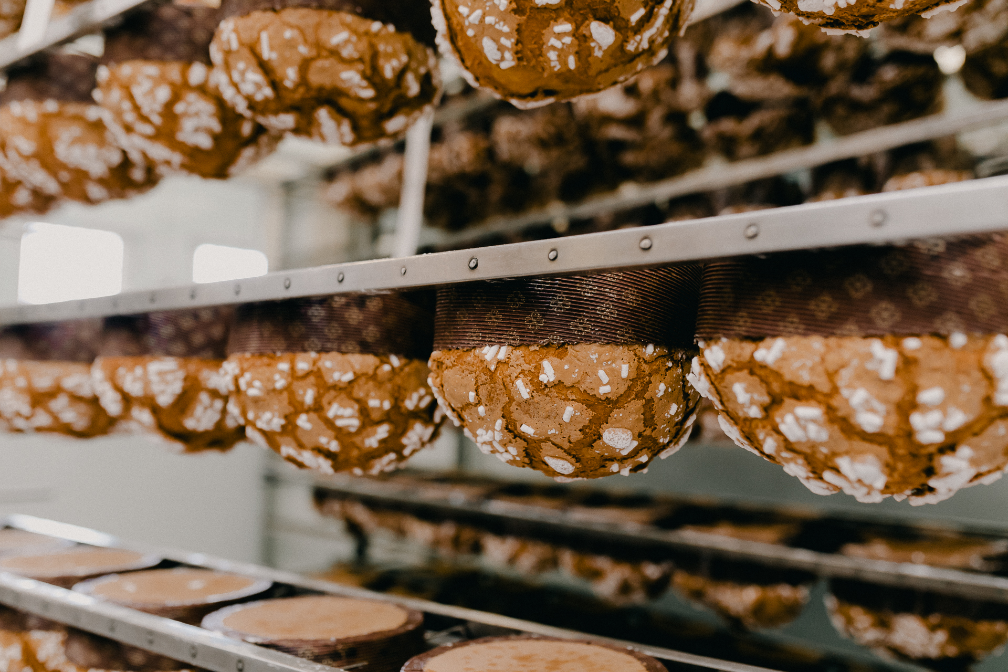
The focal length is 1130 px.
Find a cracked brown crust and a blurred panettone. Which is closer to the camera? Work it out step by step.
Cracked brown crust: pixel (568, 404), depth ≈ 82.0 cm
Blurred panettone: pixel (335, 381), depth ≈ 94.5 cm
Compare the depths: 82.0 < 94.5
Closer to the camera: cracked brown crust
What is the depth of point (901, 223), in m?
0.66
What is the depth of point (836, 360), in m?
0.72
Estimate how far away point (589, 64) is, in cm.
84.1
